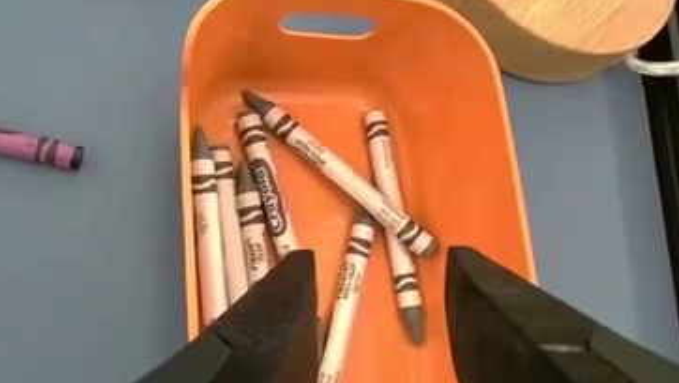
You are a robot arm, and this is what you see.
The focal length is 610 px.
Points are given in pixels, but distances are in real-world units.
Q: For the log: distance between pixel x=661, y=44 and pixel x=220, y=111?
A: The actual distance between pixel x=661, y=44 and pixel x=220, y=111 is close to 0.229 meters.
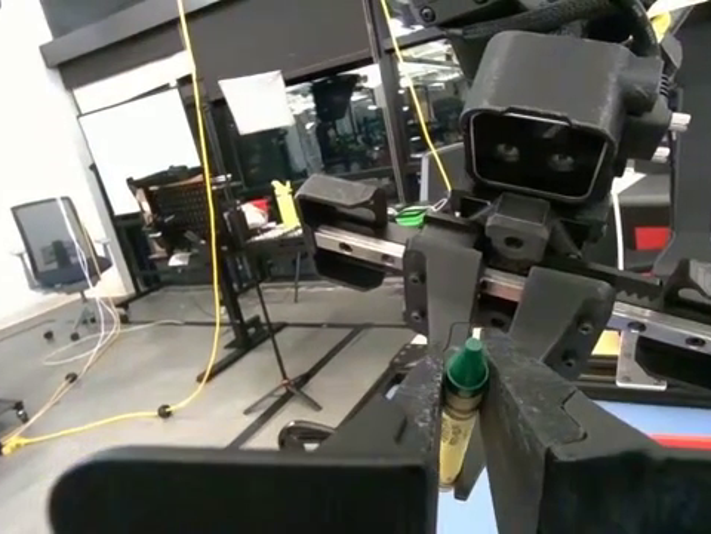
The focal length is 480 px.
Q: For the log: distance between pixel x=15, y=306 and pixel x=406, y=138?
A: The actual distance between pixel x=15, y=306 and pixel x=406, y=138 is close to 3.740 meters.
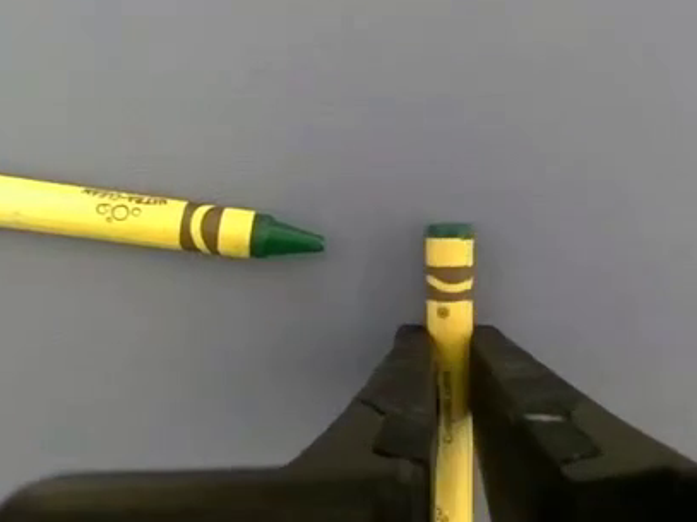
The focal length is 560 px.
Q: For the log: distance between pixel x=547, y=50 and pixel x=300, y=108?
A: The actual distance between pixel x=547, y=50 and pixel x=300, y=108 is close to 0.045 meters.
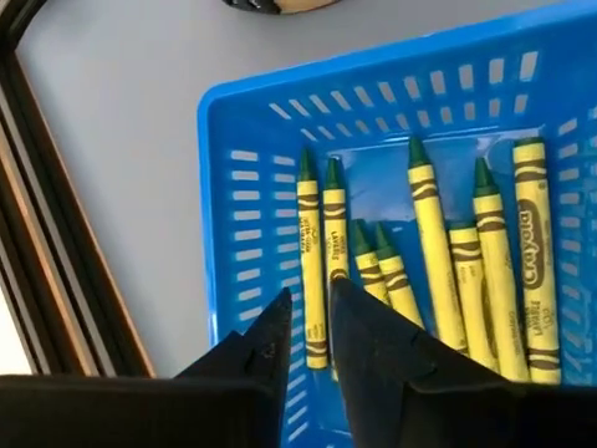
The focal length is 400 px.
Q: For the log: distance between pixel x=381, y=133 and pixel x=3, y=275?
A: The actual distance between pixel x=381, y=133 and pixel x=3, y=275 is close to 0.254 meters.
